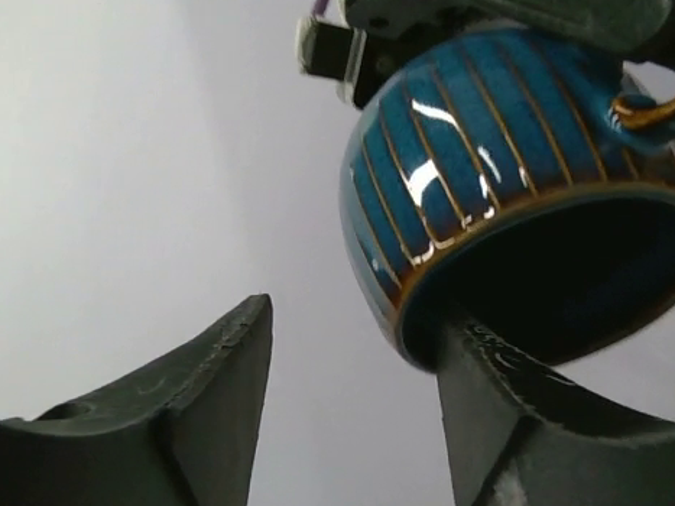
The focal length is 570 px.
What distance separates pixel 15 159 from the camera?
630 millimetres

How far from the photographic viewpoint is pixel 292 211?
60.2cm

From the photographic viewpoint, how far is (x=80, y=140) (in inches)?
24.83

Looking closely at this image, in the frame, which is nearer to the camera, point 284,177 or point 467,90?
point 467,90

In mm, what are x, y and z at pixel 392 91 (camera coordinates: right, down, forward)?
(12, -36, 124)

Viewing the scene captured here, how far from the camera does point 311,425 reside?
562 millimetres

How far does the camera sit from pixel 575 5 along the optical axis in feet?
0.348

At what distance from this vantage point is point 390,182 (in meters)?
0.117

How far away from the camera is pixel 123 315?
1.947 feet

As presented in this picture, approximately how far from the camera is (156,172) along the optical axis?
24.38 inches

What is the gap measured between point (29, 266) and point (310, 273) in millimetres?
300

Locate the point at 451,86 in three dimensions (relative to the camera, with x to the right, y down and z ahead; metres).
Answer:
(0.023, -0.034, 0.113)

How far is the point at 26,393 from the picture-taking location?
0.583m

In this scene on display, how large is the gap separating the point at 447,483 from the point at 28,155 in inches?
22.24

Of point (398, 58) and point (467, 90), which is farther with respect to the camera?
point (398, 58)

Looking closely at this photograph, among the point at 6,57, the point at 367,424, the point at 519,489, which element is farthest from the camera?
the point at 6,57

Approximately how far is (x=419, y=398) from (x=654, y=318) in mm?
440

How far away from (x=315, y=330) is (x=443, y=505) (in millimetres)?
208

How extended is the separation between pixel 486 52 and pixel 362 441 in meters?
0.497

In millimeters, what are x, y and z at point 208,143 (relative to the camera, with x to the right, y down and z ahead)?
(-141, -120, 621)

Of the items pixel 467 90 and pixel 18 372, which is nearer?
pixel 467 90

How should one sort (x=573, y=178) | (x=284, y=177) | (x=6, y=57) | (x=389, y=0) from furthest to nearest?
(x=6, y=57) > (x=284, y=177) > (x=389, y=0) > (x=573, y=178)

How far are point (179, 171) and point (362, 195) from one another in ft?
1.740
